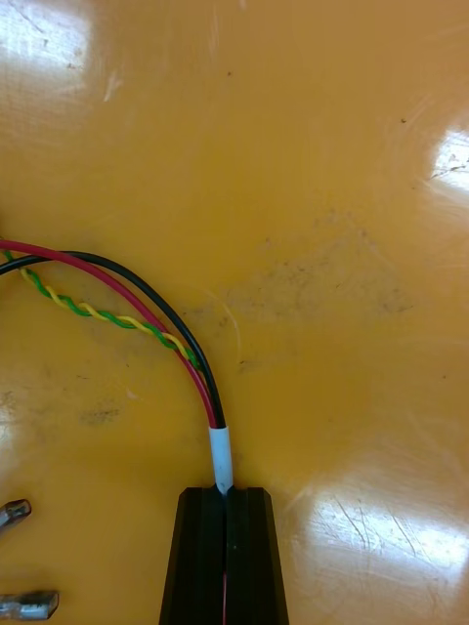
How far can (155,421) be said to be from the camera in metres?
0.095

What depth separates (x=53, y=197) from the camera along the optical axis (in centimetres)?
8.3

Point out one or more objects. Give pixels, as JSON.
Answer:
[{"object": "cable", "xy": [138, 303]}]

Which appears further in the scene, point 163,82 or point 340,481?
point 340,481

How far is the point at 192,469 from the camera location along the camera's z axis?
9.9 centimetres

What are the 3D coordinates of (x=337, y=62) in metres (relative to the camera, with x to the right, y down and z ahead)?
(0.022, -0.050, 0.077)

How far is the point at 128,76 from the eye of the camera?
0.253ft

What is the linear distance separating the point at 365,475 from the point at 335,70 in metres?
0.095

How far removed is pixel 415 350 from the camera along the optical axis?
9.1 cm

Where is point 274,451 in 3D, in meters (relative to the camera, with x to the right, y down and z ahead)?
(0.012, 0.035, 0.097)

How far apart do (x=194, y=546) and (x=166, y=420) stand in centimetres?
2.8

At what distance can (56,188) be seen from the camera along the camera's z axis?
0.082m

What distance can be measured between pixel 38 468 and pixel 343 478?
3.10 inches

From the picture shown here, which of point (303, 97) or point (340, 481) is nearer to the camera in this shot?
point (303, 97)

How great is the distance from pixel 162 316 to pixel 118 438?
0.034 m

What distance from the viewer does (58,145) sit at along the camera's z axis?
0.080 meters

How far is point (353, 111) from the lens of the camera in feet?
0.259
